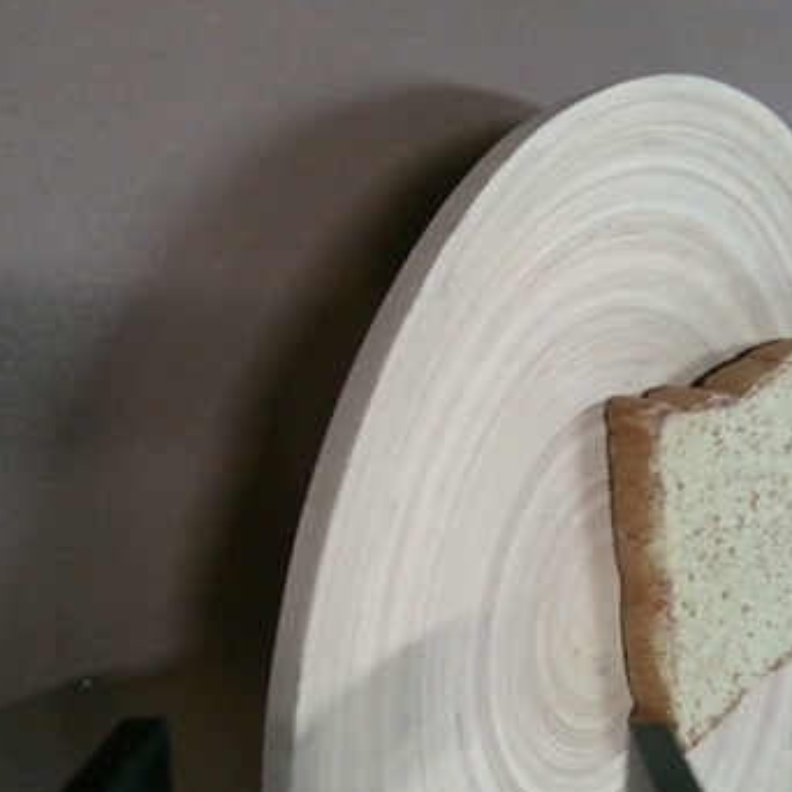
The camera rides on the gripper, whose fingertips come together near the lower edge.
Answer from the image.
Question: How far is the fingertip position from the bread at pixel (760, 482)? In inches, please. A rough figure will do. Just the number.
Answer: 7

